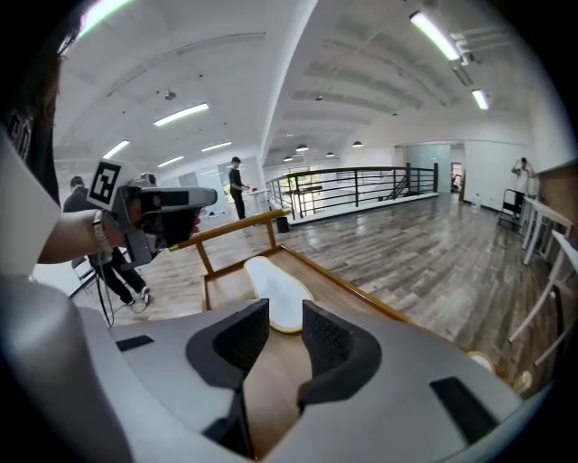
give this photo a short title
gripper at work in a big open room
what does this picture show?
a wide-angle view past black gripper fingers toward a white, tan-edged object on a wooden surface, in a large room with people in the background.
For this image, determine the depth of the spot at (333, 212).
9.6 ft.
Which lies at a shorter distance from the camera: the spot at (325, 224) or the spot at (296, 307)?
The spot at (296, 307).
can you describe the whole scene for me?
a gripper with two black fingers is held over a wooden frame with a pale rounded object on it. around it is a bright, open room with a wood-look floor, white walls and a dark railing. a few people are standing around, and there are white tables or stools on the right.
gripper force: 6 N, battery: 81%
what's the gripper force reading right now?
6 N
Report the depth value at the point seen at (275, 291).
1.0 ft.
